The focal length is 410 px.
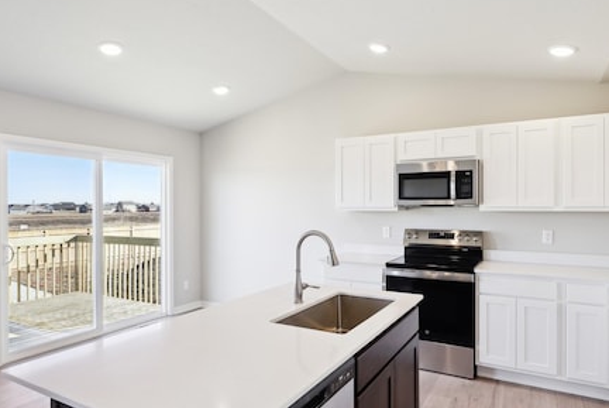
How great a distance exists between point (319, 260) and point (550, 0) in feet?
10.7

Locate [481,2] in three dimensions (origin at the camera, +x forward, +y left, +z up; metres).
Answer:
(2.27, -1.01, 1.14)

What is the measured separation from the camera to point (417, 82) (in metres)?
4.08

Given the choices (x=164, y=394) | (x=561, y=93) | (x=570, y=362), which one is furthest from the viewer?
(x=561, y=93)

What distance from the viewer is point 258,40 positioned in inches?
139

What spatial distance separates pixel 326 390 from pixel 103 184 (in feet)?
13.1

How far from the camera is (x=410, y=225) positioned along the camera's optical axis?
4072 mm

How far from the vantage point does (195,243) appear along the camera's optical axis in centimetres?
561

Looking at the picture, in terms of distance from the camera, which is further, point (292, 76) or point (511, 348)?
point (292, 76)

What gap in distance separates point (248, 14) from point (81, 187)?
2580 mm

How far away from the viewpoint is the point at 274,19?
324 centimetres

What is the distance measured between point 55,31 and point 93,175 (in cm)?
178

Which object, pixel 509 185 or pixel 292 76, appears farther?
pixel 292 76

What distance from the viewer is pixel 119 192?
4.76m

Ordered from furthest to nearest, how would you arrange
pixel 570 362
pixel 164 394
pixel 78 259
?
1. pixel 78 259
2. pixel 570 362
3. pixel 164 394

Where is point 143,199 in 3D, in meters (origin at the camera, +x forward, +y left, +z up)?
(5.04, 1.92, 0.04)

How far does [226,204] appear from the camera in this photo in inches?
215

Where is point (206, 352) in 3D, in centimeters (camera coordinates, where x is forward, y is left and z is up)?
(149, 35, -54)

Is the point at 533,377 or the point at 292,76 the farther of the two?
the point at 292,76

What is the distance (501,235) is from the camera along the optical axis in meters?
3.61

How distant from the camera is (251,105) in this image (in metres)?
4.99

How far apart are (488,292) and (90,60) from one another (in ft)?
12.2

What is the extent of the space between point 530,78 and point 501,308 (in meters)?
2.00
